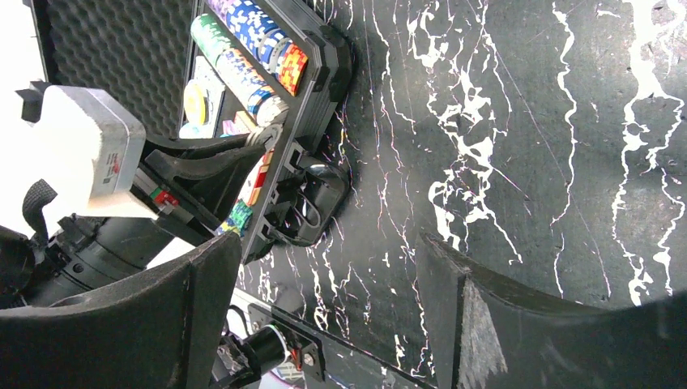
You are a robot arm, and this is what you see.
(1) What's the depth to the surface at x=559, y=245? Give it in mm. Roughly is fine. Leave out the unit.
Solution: 239
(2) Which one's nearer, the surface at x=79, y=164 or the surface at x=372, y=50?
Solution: surface at x=79, y=164
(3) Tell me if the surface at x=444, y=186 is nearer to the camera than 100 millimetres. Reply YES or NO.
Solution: NO
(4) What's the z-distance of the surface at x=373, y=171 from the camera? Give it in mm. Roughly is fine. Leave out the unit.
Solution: 344
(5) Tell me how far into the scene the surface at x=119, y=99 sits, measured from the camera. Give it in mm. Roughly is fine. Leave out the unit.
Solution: 531
